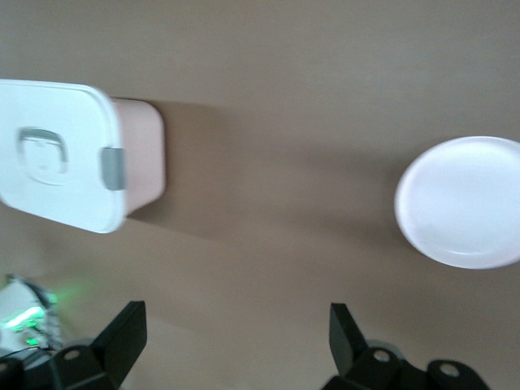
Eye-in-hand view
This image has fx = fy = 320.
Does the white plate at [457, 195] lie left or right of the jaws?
right
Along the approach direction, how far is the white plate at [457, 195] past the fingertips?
278 mm
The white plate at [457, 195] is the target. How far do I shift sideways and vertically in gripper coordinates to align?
right 289 mm, up 29 mm
